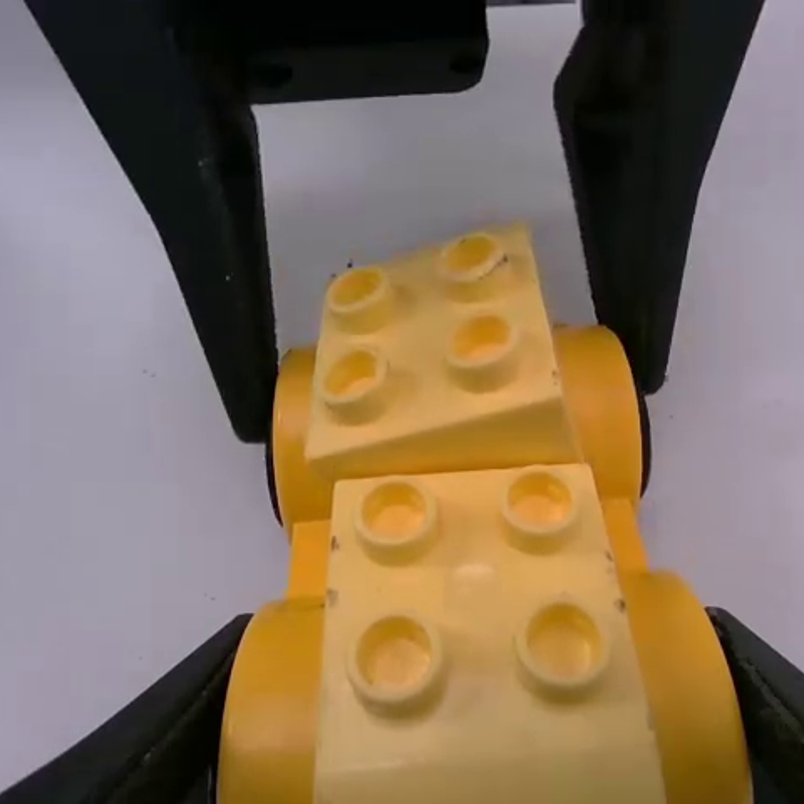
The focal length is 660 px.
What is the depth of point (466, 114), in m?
0.23
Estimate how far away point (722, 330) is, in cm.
15.8
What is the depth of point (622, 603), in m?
0.07
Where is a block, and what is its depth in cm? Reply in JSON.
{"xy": [481, 682], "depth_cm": 6.7}
